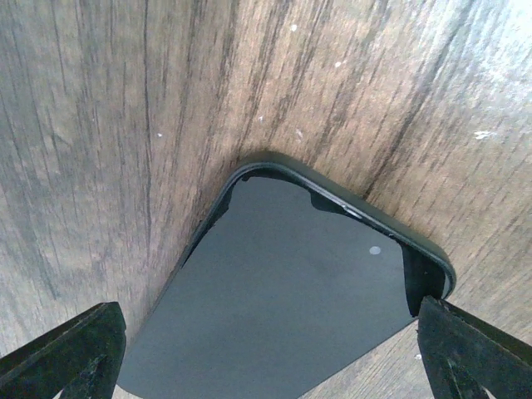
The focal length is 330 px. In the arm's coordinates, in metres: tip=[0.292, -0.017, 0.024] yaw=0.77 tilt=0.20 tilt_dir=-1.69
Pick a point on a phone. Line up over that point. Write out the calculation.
Phone: pixel (298, 276)
Where the gripper would land: (275, 297)
Offset right in the image ≈ 0.007 m
Offset up in the image ≈ 0.010 m
Image right, in the arm's axes = (cos(yaw), sin(yaw)) = (cos(0.77), sin(0.77)) = (0.718, 0.696)
Image up, in the arm's axes = (-sin(yaw), cos(yaw)) = (-0.696, 0.718)
Move = offset right * image right + offset up * image up = 0.007 * (0.718, 0.696) + 0.010 * (-0.696, 0.718) = (-0.002, 0.012) m
Target = tip + move = (0.292, -0.017) + (-0.002, 0.012) = (0.290, -0.005) m
Distance to move = sqrt((-0.002)^2 + 0.012^2) = 0.012 m
Lined up before the move (within 0.02 m)? 0.012 < 0.02, so yes
